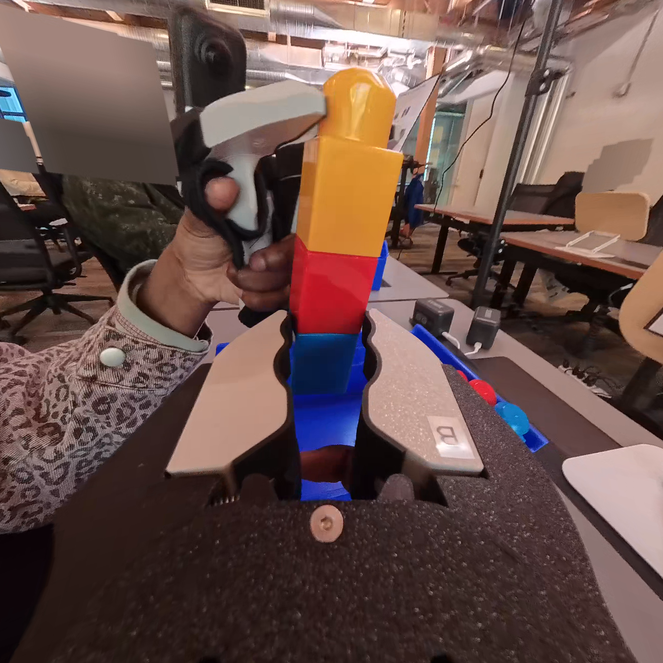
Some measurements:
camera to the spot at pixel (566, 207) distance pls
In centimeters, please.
About 249.6cm.
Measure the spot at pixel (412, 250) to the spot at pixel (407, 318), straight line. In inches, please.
About 161.3in.
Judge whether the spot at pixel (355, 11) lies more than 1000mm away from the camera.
Yep.
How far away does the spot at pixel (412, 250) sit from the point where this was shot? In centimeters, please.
About 439.4cm.
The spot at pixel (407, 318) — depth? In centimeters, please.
About 65.5cm.
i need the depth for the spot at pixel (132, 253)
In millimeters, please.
About 831mm.
